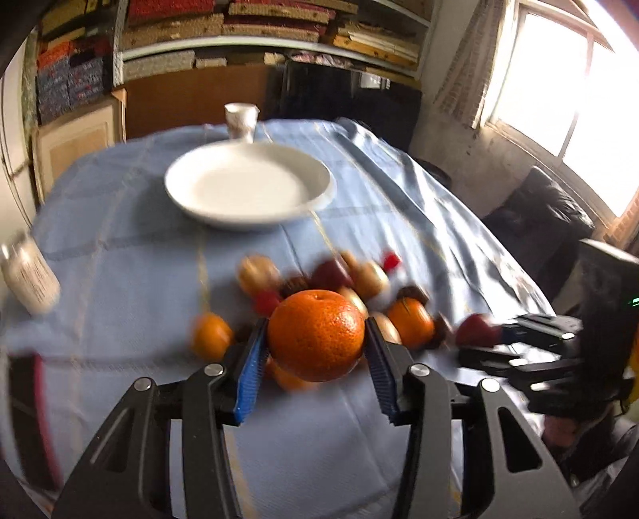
How far is the spot at x=494, y=155 located from the spot at x=359, y=216 in millimeters? Answer: 1371 mm
Need depth of the spot at x=347, y=204 from the camera. (Unit: millimeters) Answer: 383 mm
I'm trying to figure out if the spot at x=316, y=375 or the spot at x=177, y=123 is closer to the camera. Which? Answer: the spot at x=316, y=375
How far from the camera would you say the spot at x=494, y=155 is in millimeters? Answer: 1090 mm
